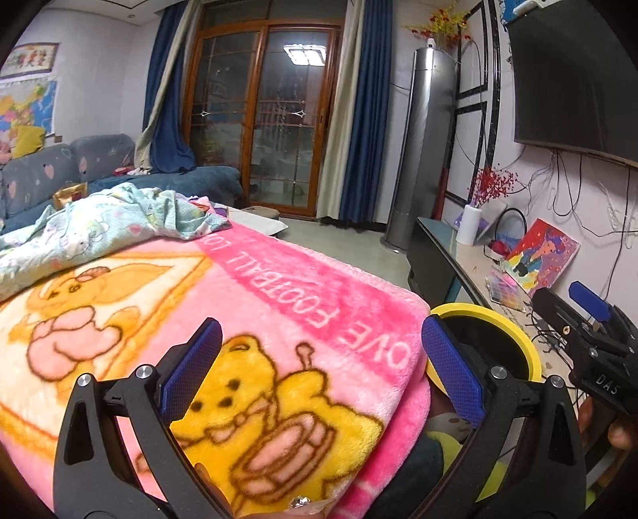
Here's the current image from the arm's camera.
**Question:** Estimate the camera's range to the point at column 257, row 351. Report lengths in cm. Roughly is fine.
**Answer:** 25 cm from the camera.

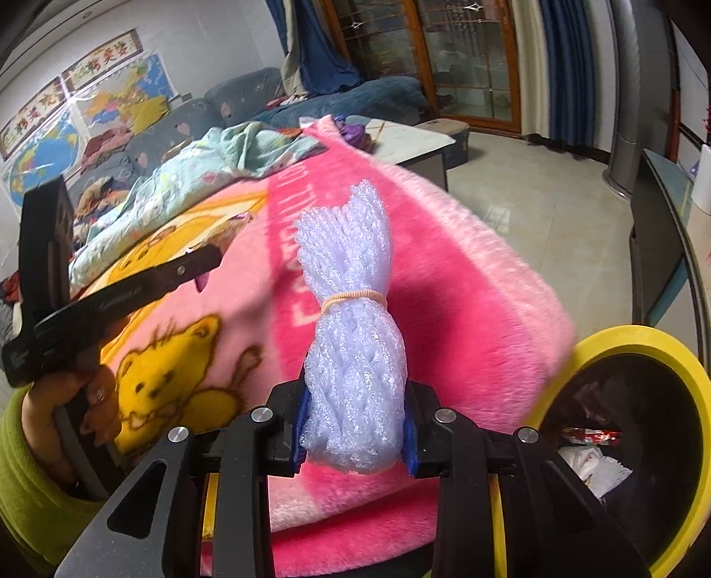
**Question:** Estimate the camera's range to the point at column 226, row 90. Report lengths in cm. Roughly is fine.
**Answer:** 203 cm from the camera.

